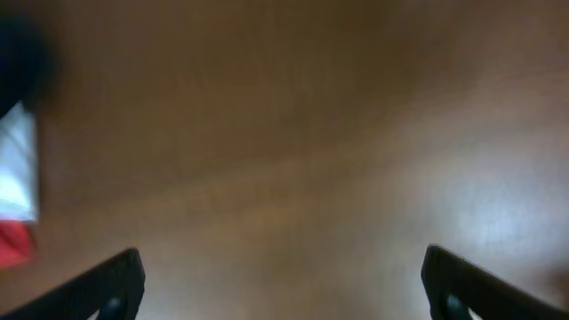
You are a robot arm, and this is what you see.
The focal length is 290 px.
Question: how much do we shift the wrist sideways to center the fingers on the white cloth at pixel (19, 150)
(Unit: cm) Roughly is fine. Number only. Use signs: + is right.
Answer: -28

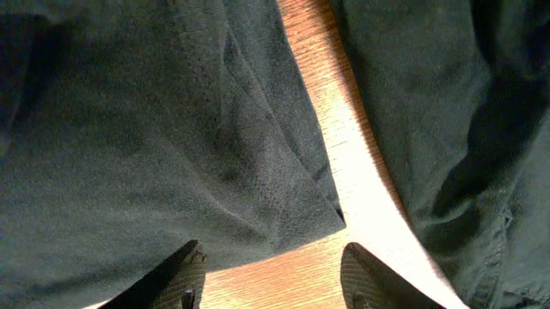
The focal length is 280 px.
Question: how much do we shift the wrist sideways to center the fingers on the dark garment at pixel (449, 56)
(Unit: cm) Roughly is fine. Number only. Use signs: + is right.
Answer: 6

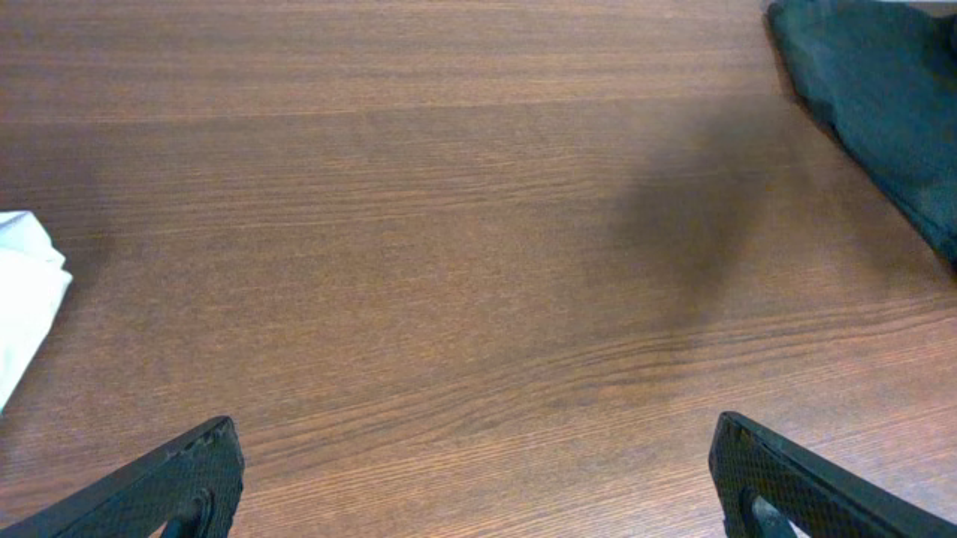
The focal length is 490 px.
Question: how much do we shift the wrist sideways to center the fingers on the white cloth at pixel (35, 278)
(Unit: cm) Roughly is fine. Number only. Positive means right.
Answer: -26

